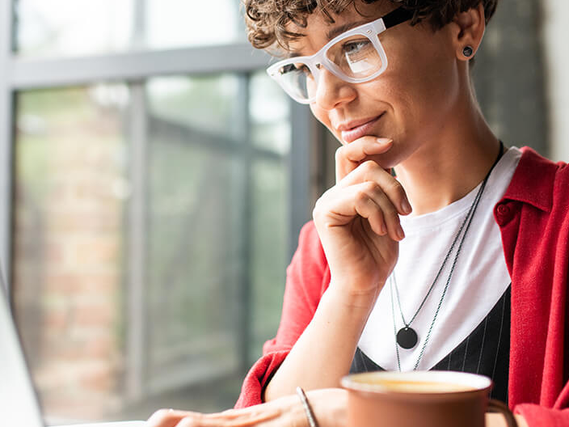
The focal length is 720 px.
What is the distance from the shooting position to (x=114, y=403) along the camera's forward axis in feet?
8.41

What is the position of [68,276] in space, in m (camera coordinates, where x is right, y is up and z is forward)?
(-0.81, -0.24, 2.66)

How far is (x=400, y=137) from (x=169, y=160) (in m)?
1.55

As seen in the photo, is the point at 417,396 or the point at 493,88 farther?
the point at 493,88

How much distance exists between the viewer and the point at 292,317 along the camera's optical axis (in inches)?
49.3

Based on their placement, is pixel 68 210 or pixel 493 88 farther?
pixel 68 210

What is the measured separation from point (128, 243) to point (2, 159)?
600 mm

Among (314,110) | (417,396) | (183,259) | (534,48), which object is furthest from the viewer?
(183,259)

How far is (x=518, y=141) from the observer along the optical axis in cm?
211

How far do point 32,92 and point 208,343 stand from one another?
117 centimetres

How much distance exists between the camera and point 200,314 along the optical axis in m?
2.50

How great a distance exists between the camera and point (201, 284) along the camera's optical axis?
98.3 inches

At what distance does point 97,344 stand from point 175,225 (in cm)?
54

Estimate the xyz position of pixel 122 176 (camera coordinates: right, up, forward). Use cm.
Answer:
(-59, 13, 261)

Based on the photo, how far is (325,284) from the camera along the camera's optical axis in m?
1.22

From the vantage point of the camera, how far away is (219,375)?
2.45m

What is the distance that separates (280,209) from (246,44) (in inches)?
21.4

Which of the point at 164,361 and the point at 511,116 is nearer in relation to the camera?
the point at 511,116

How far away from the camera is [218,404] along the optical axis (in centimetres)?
243

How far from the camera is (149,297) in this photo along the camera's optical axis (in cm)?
256

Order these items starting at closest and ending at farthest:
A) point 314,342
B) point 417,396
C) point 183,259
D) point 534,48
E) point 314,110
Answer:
1. point 417,396
2. point 314,342
3. point 314,110
4. point 534,48
5. point 183,259

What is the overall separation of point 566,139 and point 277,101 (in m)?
0.86

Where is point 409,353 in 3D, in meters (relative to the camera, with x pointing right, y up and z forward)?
(0.19, -0.21, 1.13)
